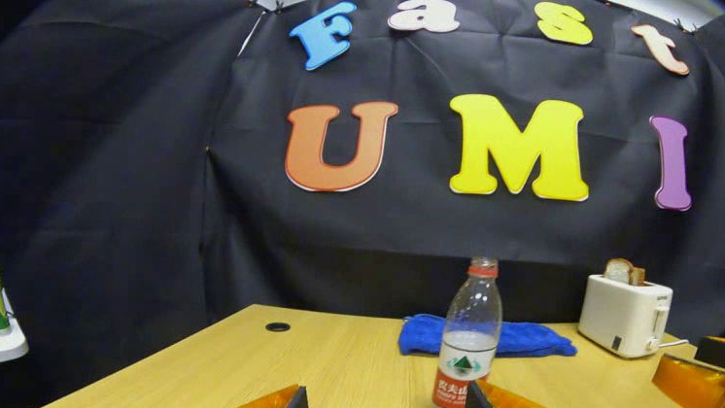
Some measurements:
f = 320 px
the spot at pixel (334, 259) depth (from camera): 71.8 cm
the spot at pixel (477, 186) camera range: 66.7 cm
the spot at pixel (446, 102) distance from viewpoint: 73.3 cm
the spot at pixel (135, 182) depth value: 62.3 cm
